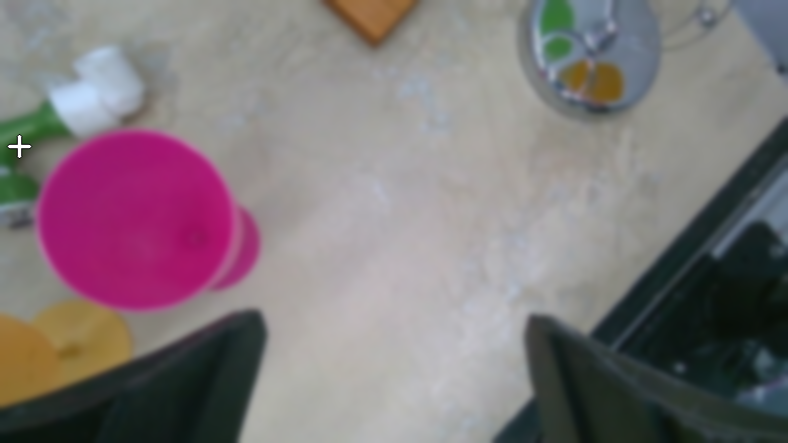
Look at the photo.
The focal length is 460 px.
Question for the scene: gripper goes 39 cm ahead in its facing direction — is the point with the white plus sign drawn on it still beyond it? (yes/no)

no

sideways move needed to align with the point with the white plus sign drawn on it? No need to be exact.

Close to 28 cm to the left.

